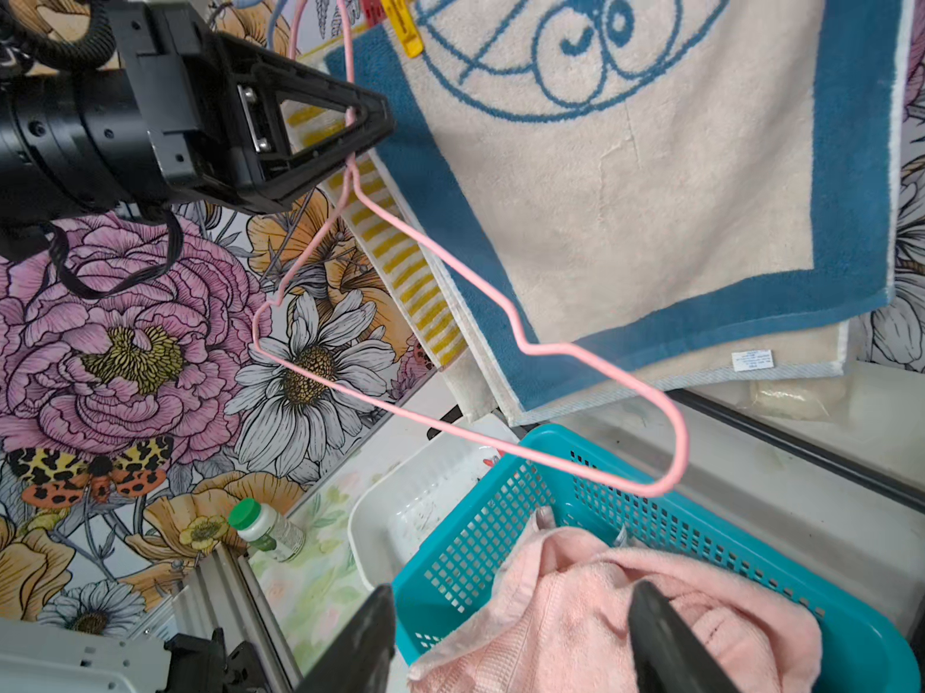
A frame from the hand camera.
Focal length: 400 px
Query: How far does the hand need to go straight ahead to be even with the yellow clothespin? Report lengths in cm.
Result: Roughly 26.0 centimeters.
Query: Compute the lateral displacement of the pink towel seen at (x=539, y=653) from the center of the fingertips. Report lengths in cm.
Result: 2.3 centimeters to the right.
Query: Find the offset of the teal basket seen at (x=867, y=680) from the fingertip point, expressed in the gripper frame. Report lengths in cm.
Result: 23.7 centimeters to the right, 20.2 centimeters down and 9.1 centimeters forward.
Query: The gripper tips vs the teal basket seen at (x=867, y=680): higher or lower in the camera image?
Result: Higher.
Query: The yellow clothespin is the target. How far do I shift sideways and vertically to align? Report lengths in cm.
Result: 6.7 centimeters to the left and 15.1 centimeters up.
